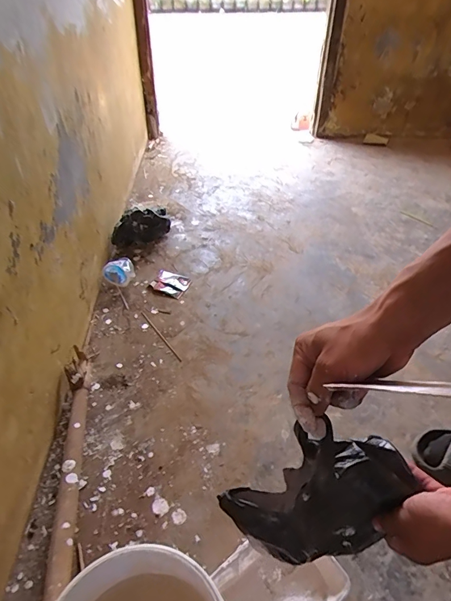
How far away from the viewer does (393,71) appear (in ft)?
5.986

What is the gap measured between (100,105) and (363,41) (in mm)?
1329

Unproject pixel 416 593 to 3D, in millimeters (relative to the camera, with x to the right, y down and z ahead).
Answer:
(266, 407, 549)

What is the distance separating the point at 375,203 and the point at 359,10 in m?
0.938

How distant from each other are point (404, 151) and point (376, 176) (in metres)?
0.326

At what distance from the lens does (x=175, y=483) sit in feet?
2.160

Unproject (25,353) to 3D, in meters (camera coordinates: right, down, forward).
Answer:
(-0.312, 0.083, 0.614)

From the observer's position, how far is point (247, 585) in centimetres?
54.6

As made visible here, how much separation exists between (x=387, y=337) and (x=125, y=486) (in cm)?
51.8

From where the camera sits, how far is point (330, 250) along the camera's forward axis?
1197 millimetres

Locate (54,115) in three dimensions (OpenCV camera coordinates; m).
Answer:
(-0.330, -0.356, 0.761)

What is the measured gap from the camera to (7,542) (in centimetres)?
54.9

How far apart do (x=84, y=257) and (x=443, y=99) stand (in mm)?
1859

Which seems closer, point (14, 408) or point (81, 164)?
point (14, 408)

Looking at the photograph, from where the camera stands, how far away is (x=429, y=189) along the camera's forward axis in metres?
1.514

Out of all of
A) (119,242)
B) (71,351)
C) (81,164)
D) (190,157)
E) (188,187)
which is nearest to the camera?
(71,351)

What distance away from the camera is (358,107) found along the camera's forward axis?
1.897 meters

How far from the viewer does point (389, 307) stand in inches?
13.37

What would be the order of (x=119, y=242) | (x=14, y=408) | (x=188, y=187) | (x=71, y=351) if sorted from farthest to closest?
(x=188, y=187) → (x=119, y=242) → (x=71, y=351) → (x=14, y=408)

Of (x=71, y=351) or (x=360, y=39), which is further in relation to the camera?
(x=360, y=39)

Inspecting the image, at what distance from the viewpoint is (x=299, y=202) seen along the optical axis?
142.5 cm

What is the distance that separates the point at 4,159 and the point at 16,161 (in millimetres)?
39

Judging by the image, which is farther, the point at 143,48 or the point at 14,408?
the point at 143,48
